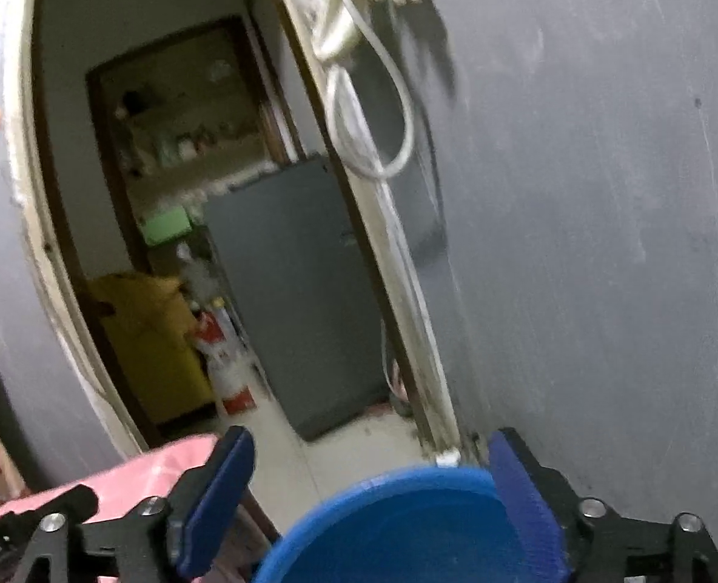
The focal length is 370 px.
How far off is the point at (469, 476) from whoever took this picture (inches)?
I'd say 12.0 in.
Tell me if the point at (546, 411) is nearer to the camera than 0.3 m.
nope
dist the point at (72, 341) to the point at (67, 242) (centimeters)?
Looks like 23.8 cm.
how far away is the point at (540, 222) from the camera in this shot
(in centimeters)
Estimated at 51.8 cm.
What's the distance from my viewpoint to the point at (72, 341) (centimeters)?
I'd estimate 60.6 cm.
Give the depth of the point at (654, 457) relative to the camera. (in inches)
Maybe 15.4 in.
